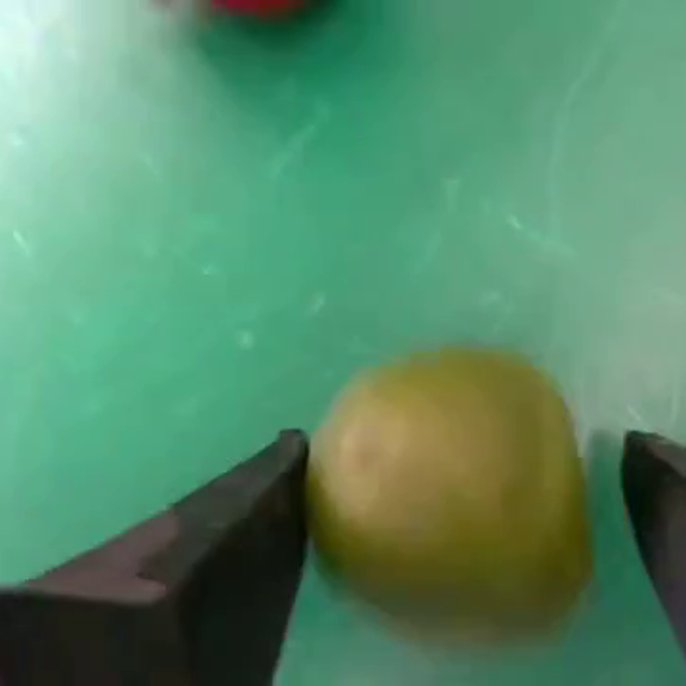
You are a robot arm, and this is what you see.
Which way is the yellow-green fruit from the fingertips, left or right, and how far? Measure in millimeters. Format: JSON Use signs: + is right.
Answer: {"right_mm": -6}
